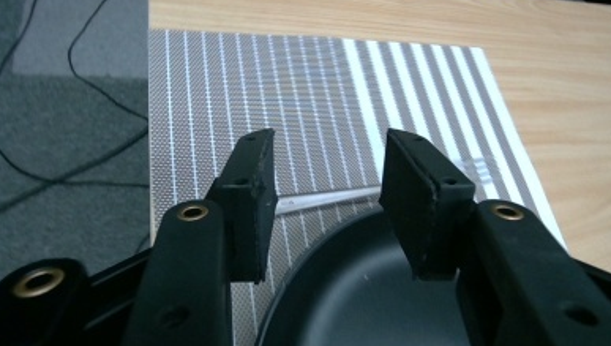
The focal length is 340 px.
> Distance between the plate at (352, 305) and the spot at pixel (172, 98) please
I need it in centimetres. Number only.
18.1
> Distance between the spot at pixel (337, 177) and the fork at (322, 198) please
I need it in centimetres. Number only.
2.0
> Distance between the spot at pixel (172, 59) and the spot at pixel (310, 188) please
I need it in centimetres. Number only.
13.8
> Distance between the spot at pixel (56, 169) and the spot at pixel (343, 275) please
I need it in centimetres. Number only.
86.5
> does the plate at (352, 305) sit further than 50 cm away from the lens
Nope.
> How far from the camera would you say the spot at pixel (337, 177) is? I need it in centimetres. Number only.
24.7
